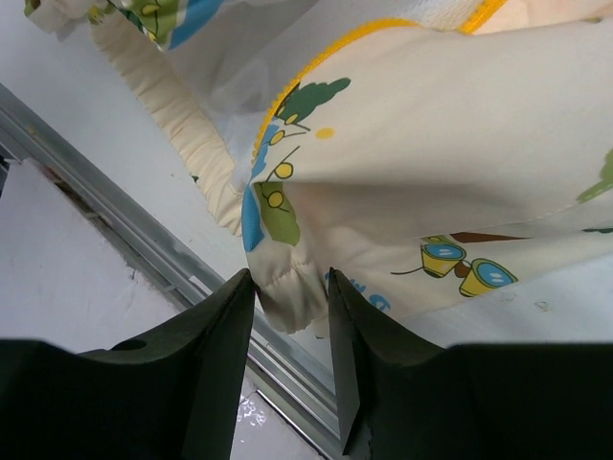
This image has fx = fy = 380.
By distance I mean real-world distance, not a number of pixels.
The spot at pixel (284, 230) lies at a distance from the spot at pixel (322, 164) of about 32mm.
The spot at pixel (219, 23) has a depth from the camera of 216mm.
Of the two, the spot at pixel (284, 230) and the spot at pixel (322, 164), the one nearest the camera is the spot at pixel (322, 164).
Comparing the spot at pixel (582, 333) with the spot at pixel (322, 184), the object at greater depth is the spot at pixel (582, 333).
